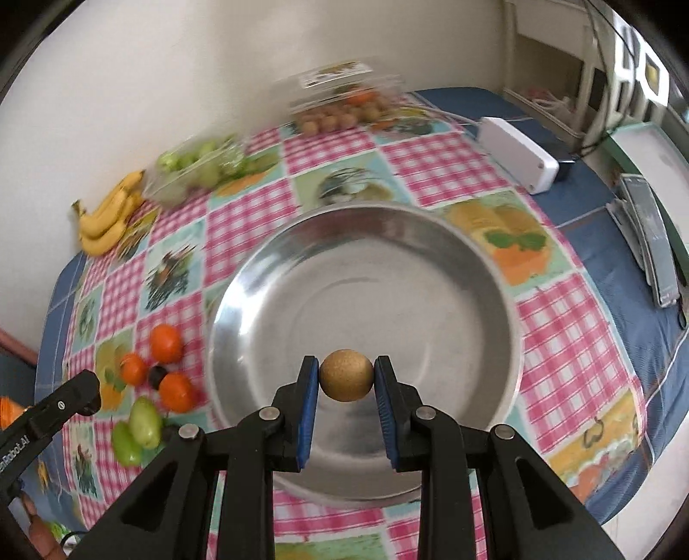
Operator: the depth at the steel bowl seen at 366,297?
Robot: That's 22 centimetres.
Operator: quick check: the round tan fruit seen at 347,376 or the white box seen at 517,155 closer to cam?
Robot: It's the round tan fruit.
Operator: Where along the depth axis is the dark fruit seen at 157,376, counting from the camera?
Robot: It's roughly 20 centimetres from the lens.
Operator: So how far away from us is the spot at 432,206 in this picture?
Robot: The camera is 25 centimetres from the spot at 432,206.
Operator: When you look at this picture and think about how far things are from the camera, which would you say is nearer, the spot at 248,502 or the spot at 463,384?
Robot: It looks like the spot at 248,502 is nearer.
